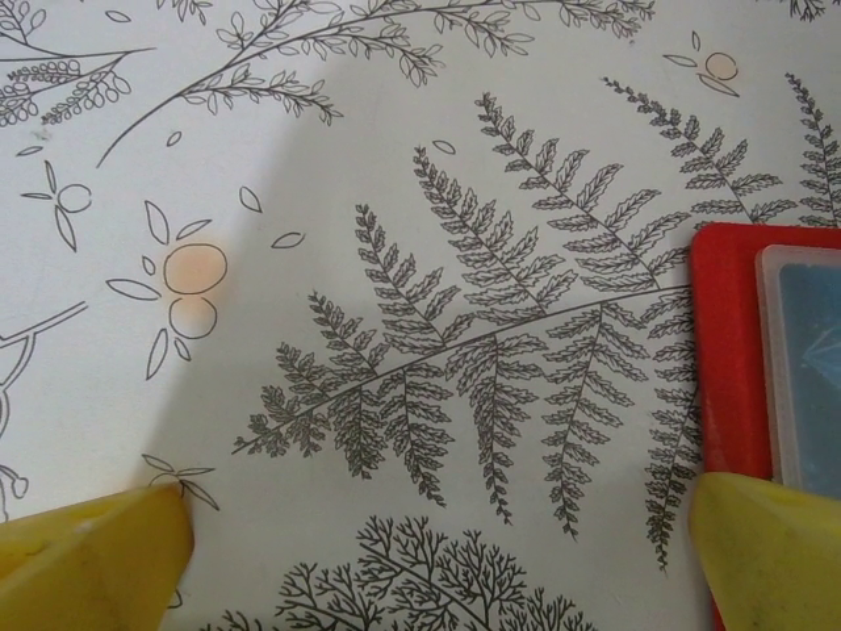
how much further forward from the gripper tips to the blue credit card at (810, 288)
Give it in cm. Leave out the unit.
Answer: 2.1
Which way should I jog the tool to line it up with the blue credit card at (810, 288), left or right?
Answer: right
